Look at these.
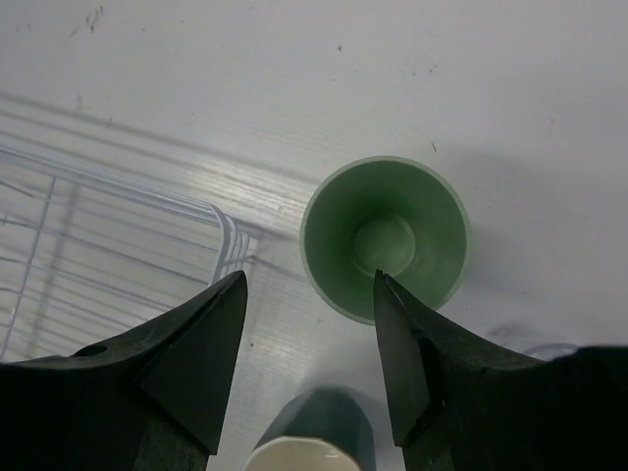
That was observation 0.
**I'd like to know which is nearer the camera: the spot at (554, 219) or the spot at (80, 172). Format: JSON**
{"value": "spot at (554, 219)"}

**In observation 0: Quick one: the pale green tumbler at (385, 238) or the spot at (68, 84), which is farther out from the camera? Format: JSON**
{"value": "spot at (68, 84)"}

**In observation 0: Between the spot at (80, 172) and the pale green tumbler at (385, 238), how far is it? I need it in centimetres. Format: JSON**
{"value_cm": 29.1}

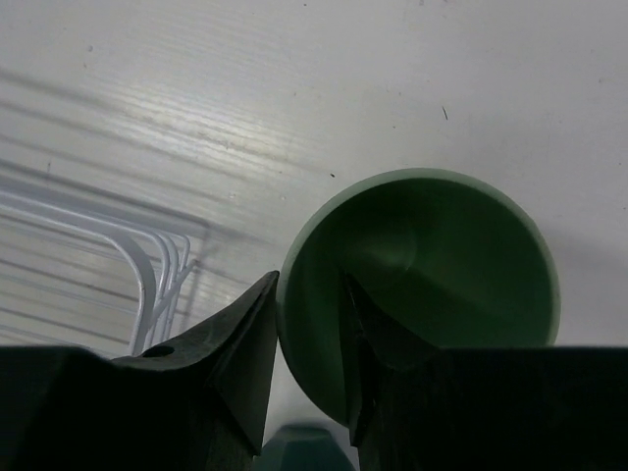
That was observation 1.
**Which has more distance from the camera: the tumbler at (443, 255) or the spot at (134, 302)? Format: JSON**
{"value": "spot at (134, 302)"}

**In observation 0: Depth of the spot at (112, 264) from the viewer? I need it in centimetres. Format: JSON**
{"value_cm": 35.7}

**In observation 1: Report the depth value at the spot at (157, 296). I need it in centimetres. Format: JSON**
{"value_cm": 24.7}

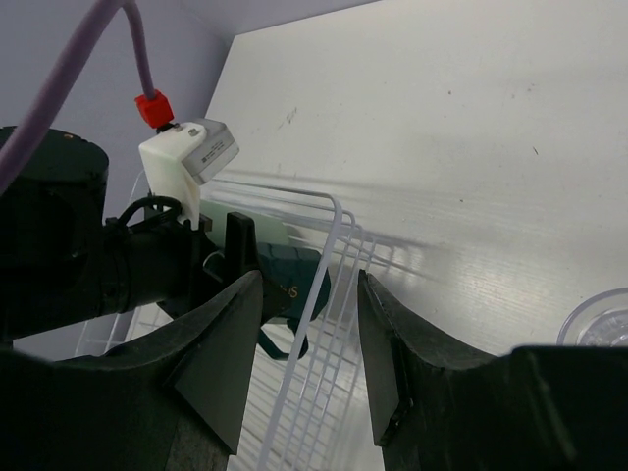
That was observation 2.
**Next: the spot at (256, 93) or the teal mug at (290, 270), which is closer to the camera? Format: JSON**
{"value": "teal mug at (290, 270)"}

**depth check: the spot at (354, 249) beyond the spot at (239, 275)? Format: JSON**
{"value": true}

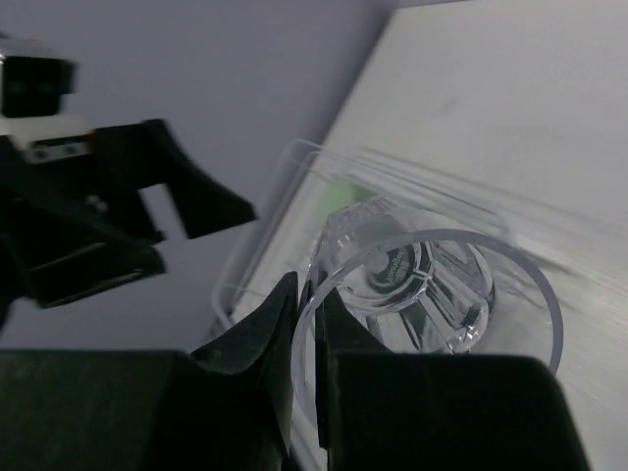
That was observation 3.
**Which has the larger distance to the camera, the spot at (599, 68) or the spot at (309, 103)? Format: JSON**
{"value": "spot at (309, 103)"}

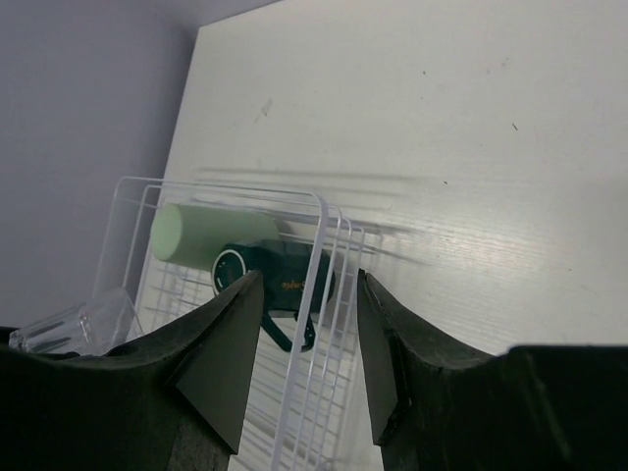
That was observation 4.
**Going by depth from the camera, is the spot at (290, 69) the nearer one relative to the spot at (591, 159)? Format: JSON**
{"value": false}

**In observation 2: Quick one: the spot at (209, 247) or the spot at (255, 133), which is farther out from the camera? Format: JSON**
{"value": "spot at (255, 133)"}

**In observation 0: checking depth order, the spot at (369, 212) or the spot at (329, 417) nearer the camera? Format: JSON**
{"value": "spot at (329, 417)"}

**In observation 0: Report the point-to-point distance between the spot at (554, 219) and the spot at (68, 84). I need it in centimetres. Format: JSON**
{"value_cm": 45.9}

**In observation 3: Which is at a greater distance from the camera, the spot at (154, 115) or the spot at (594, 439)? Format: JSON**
{"value": "spot at (154, 115)"}

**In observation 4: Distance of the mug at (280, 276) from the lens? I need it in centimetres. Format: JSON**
{"value_cm": 35.9}

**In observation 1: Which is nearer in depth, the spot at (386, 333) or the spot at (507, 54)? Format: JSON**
{"value": "spot at (386, 333)"}

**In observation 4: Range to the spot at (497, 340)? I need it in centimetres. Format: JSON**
{"value_cm": 33.0}

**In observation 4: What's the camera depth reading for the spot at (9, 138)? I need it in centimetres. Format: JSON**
{"value_cm": 56.9}

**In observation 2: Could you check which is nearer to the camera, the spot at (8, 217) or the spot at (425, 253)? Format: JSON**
{"value": "spot at (8, 217)"}

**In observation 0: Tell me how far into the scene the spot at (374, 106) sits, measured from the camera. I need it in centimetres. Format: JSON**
{"value_cm": 32.9}

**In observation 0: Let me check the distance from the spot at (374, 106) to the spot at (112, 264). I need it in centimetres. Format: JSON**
{"value_cm": 27.8}

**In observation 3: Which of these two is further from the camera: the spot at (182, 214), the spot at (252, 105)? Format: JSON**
{"value": "spot at (252, 105)"}

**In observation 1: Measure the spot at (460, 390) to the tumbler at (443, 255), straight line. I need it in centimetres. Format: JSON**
{"value_cm": 16.0}

